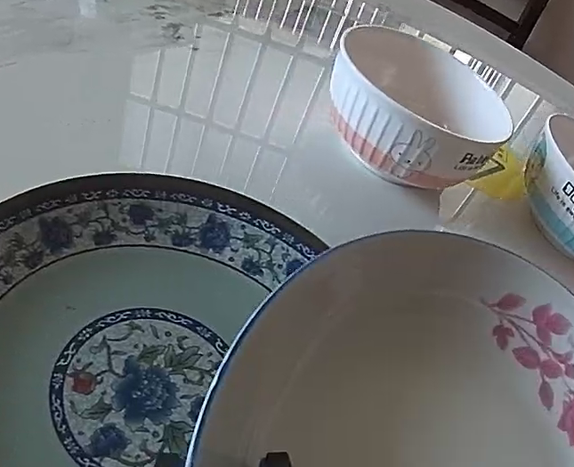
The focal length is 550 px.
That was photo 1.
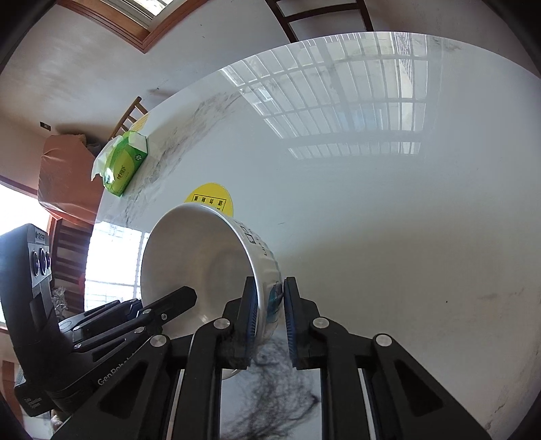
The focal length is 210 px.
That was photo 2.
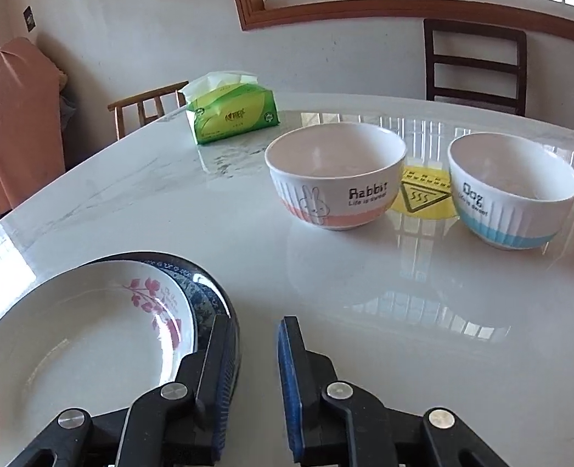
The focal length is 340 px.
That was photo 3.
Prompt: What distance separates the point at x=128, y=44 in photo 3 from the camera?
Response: 1.377 meters

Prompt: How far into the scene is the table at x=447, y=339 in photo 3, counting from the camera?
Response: 0.173 meters

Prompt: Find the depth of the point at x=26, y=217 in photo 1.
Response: 0.192 meters

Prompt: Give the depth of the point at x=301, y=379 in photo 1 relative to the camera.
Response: 0.132 meters

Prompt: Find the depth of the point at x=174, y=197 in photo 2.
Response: 0.263 meters

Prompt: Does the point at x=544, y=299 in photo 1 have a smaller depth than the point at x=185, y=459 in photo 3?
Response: no

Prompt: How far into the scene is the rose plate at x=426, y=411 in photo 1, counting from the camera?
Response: 0.154 meters

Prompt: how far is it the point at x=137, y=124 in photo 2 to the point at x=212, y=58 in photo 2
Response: 0.552 meters

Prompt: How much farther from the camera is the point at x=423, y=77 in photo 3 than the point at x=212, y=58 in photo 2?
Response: 0.221 meters

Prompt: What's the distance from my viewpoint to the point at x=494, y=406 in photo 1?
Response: 0.163 meters

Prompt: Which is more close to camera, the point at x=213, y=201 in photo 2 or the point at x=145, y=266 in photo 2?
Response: the point at x=145, y=266 in photo 2

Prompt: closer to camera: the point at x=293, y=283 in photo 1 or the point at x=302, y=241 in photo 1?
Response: the point at x=293, y=283 in photo 1

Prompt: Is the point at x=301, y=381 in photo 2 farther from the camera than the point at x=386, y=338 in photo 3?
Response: no

